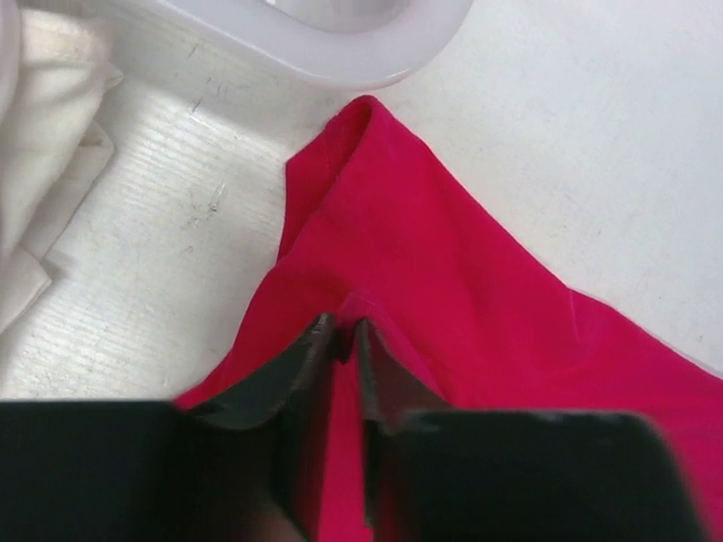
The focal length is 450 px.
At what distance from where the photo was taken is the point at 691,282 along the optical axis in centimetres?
29.6

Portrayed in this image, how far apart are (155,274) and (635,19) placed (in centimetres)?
29.1

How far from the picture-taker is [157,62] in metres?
0.184

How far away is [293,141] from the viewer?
205mm

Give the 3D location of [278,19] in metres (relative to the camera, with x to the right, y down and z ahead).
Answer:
(-0.019, -0.062, 0.106)

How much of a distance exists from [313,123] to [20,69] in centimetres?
11.1

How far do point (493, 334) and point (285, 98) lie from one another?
0.161m

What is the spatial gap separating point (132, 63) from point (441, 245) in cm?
15.9

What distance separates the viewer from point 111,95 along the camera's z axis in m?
0.181

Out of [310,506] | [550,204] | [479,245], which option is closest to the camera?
[310,506]

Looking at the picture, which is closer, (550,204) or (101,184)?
(101,184)

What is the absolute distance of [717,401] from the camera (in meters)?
0.305

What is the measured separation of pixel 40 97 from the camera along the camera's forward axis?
133mm

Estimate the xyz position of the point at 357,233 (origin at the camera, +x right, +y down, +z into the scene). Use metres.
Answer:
(-0.001, -0.020, 0.209)

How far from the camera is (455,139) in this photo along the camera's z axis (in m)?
0.229

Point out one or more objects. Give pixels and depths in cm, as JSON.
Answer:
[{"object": "red fabric", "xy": [475, 271], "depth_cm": 23.3}]

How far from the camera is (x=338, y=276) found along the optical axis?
20.9cm

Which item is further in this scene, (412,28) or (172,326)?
(172,326)
